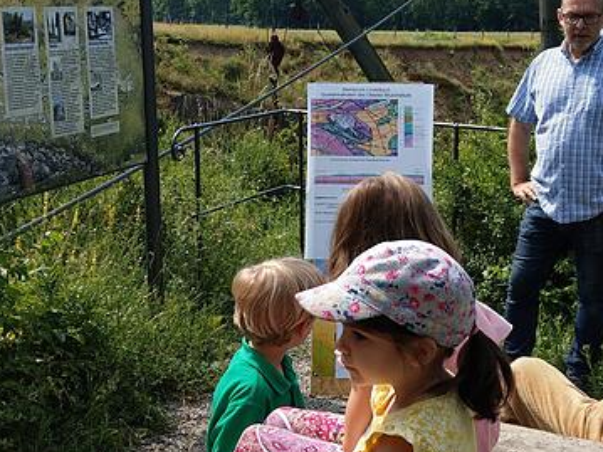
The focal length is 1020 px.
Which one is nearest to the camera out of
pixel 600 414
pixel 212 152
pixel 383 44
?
pixel 600 414

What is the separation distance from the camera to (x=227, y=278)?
251 inches

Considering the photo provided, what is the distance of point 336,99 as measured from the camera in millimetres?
5194

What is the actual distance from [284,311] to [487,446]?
0.63 m

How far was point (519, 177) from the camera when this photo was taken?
4992 mm

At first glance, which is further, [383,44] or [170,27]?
[170,27]

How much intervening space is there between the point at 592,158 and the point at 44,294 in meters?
2.62

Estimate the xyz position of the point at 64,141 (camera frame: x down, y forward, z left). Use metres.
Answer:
(-0.41, 5.00, 1.14)

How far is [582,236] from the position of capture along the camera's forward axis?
4629mm

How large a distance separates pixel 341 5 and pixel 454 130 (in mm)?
2763

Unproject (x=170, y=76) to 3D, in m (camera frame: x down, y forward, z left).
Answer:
(-3.84, 26.28, 3.35)

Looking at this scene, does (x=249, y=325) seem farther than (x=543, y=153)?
No

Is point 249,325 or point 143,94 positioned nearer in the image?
point 249,325

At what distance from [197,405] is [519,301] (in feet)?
5.55

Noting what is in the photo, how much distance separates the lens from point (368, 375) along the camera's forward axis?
2.02 meters

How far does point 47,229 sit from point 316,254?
1.88m

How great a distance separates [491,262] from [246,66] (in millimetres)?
22148

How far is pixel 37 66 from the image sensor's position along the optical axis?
15.6 feet

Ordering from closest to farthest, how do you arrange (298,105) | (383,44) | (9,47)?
(9,47) < (298,105) < (383,44)

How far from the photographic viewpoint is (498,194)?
620 cm

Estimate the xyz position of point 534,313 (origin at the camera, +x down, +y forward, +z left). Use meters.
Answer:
(0.42, 4.88, -1.13)

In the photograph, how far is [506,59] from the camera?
24.5 meters

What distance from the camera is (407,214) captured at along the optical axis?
2.83m
